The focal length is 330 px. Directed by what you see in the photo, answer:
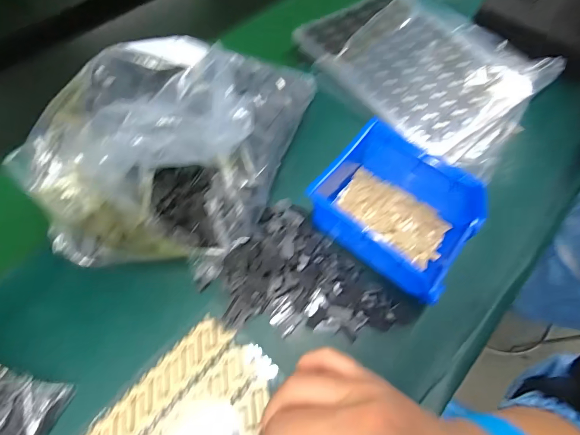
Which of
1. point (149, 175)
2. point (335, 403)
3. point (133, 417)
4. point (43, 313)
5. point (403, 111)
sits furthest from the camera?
point (403, 111)

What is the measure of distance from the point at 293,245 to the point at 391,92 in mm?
236

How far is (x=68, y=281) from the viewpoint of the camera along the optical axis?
0.315m

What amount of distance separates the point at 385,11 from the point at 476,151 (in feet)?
0.797

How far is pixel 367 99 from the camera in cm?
39.7

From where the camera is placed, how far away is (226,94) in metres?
0.287

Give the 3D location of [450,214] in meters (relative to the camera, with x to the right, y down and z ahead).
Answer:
(0.162, -0.004, 0.330)

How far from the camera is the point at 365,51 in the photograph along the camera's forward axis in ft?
1.385

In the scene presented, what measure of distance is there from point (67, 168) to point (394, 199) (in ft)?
0.968

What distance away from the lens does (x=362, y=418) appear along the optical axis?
0.149 m

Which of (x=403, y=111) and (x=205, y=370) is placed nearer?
(x=205, y=370)

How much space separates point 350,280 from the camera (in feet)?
1.027

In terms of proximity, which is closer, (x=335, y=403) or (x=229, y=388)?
(x=335, y=403)

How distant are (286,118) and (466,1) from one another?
412mm

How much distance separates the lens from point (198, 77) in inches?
10.86

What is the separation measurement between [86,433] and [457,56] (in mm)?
563

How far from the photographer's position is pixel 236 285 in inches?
12.14

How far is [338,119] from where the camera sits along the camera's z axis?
0.432 metres

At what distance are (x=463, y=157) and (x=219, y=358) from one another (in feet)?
1.104

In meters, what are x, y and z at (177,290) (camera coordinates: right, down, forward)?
(-0.103, 0.067, 0.311)

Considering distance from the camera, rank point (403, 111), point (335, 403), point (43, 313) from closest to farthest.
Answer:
1. point (335, 403)
2. point (43, 313)
3. point (403, 111)

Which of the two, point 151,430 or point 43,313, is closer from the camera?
point 151,430

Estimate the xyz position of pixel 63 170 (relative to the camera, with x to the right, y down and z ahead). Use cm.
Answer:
(-17.6, -3.7, 26.2)
